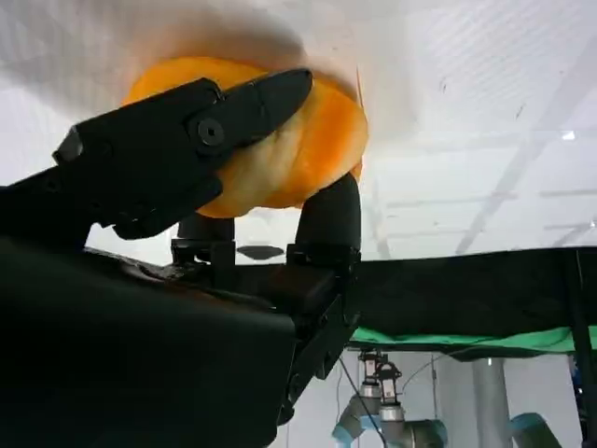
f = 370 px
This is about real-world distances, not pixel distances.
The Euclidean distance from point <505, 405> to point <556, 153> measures 1442 millimetres.
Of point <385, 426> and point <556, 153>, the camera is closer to point <556, 153>.
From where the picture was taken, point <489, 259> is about 691 millimetres away.
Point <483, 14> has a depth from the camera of 111 millimetres.
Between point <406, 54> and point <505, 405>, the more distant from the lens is point <505, 405>.
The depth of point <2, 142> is 193 millimetres.
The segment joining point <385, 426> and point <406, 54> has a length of 1203 millimetres.
